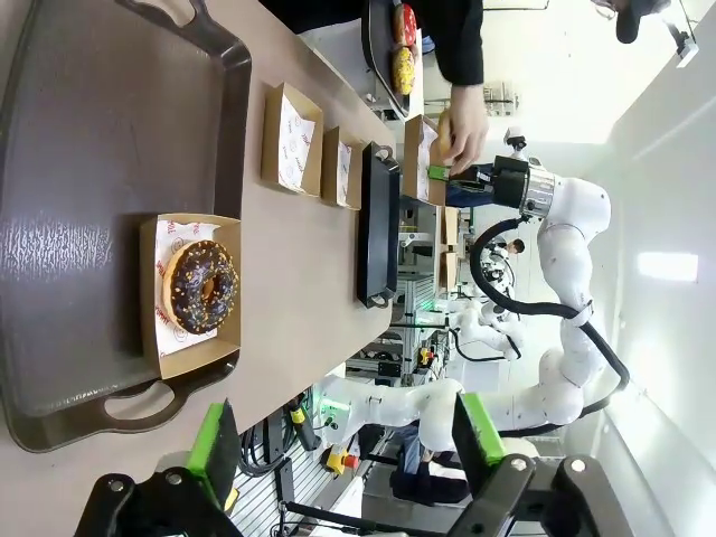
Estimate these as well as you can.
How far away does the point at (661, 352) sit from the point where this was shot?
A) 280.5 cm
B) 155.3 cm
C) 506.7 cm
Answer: A
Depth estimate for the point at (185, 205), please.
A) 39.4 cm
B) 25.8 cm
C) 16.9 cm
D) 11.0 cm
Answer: A
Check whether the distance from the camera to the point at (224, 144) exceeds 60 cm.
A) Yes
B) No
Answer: B
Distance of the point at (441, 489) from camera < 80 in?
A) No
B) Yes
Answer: A
